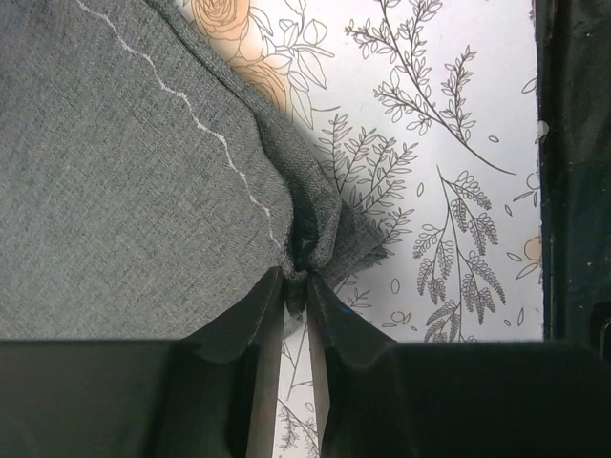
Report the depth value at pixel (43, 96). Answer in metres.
0.182 m
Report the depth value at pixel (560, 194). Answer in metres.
0.148 m
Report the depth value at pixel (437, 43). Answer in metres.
0.141 m
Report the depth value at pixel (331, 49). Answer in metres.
0.150 m
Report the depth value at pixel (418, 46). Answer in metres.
0.142 m
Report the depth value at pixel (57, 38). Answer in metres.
0.169 m
